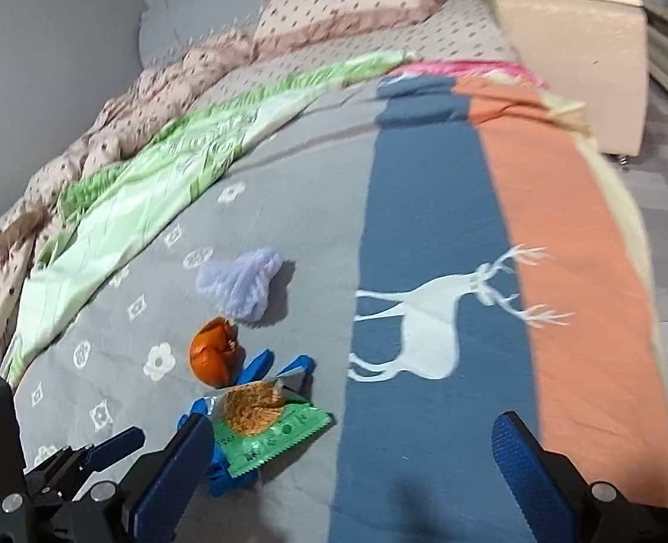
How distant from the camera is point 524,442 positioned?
8.3cm

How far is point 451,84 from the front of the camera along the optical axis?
463 mm

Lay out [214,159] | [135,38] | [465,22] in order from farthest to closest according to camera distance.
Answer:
[135,38] → [465,22] → [214,159]

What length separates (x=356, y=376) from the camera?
0.25 metres

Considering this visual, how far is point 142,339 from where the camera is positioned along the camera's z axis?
39.1 cm

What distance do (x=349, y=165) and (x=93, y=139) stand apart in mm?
1470

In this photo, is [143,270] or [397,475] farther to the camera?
[143,270]

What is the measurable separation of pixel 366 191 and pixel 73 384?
463mm

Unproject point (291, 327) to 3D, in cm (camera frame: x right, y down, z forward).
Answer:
(-3.7, 4.8, 31.4)

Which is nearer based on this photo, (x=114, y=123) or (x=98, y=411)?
(x=98, y=411)

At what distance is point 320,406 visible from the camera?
252 millimetres

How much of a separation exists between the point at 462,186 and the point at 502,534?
294 mm

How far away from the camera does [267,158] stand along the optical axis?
0.55 metres

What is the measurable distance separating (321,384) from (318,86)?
0.58 metres

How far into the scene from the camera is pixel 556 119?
13.57 inches

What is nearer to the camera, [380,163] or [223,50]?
[380,163]

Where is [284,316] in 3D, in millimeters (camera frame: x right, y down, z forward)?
(-45, 40, 326)

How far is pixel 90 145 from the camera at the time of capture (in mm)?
1240

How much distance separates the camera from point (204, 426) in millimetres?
100

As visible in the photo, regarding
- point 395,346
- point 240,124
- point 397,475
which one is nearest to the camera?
point 397,475

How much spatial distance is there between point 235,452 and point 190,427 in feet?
0.50

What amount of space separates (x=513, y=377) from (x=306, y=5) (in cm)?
160.3

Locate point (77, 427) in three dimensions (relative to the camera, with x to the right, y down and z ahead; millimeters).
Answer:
(-327, 182, 343)
